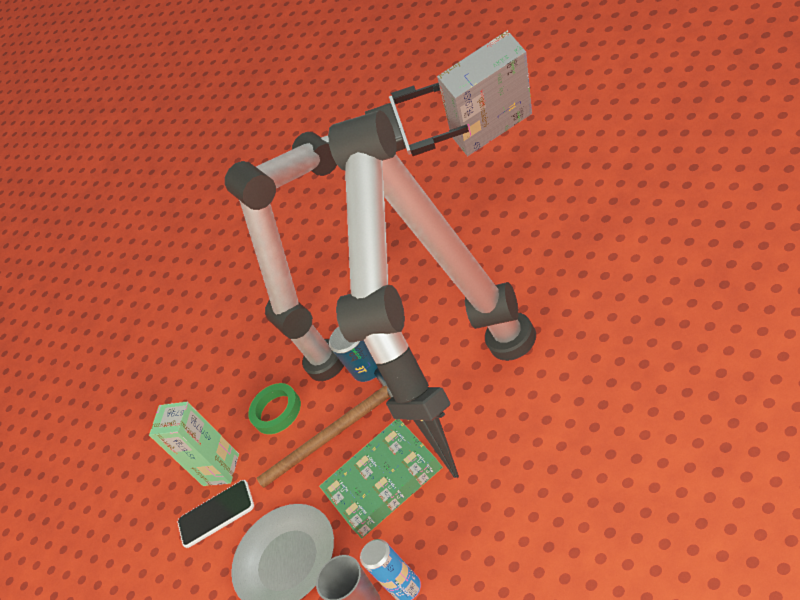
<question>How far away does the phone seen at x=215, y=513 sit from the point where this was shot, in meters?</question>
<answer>Close to 2.31 metres.</answer>
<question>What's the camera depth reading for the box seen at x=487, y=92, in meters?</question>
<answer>Maybe 2.27 metres.</answer>
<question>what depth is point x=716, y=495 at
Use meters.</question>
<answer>About 1.89 metres.</answer>
